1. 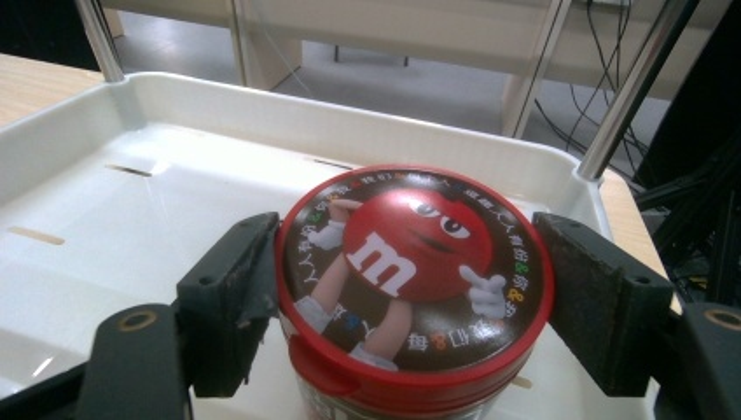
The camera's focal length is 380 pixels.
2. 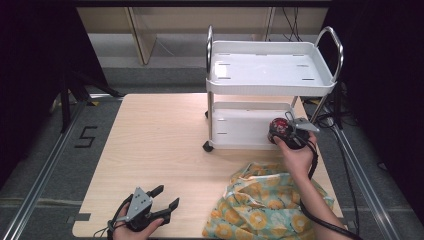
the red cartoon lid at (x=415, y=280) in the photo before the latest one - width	5.7 cm
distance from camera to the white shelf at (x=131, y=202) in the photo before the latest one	22.3 cm
